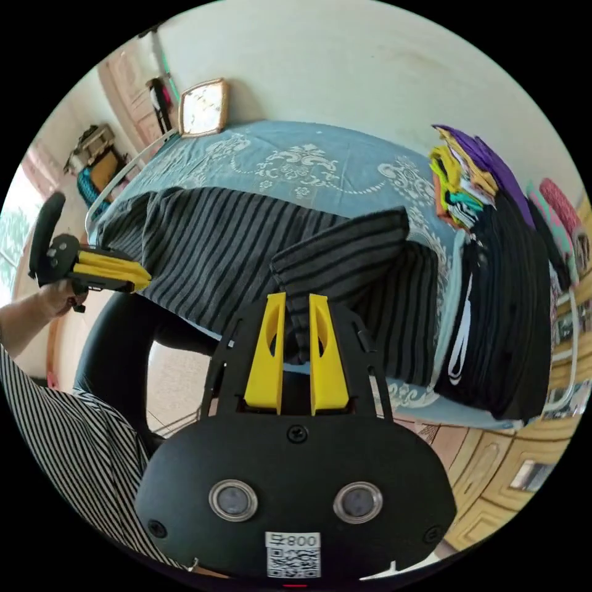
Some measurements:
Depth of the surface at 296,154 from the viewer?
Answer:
39.8 centimetres
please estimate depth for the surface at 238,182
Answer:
36.9 centimetres
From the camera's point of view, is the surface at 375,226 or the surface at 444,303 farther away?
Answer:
the surface at 444,303
